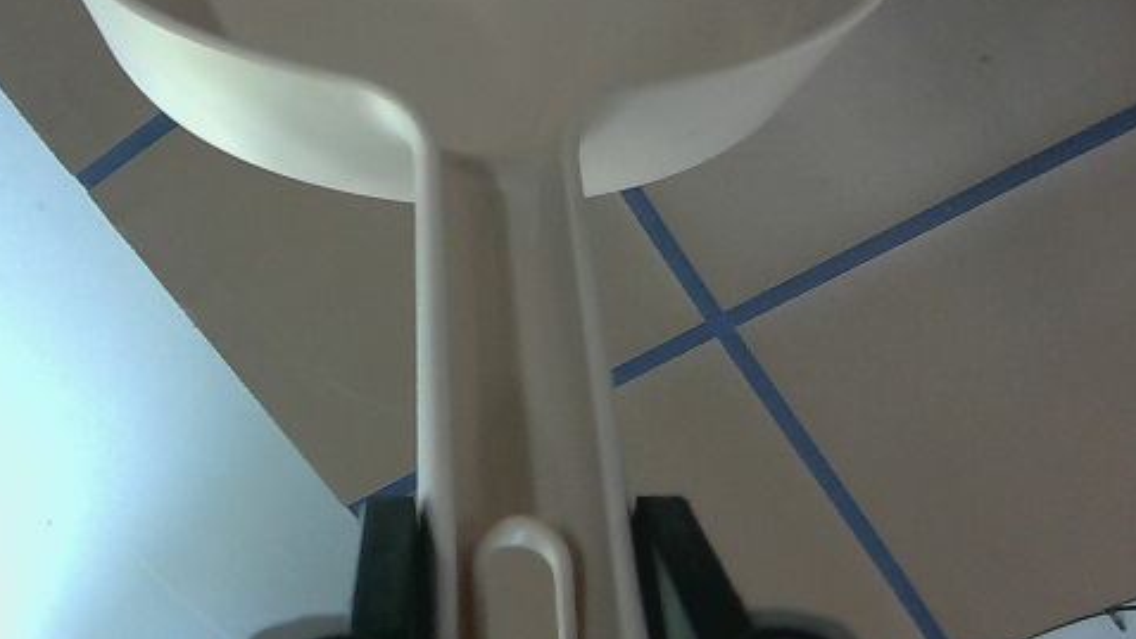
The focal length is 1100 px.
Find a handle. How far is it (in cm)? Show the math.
Position in the image: (516, 416)
Edge pixels: (418, 452), (615, 443)
Size in the image = √((615 − 418)² + (452 − 443)²) = 197 px
True size ≈ 2.6 cm
Distance = focal length × true size ÷ size in the image = 1100 × 2.6 ÷ 197 = 14.5 cm
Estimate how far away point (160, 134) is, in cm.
55.4
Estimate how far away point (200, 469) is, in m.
1.59
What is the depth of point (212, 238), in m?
0.57
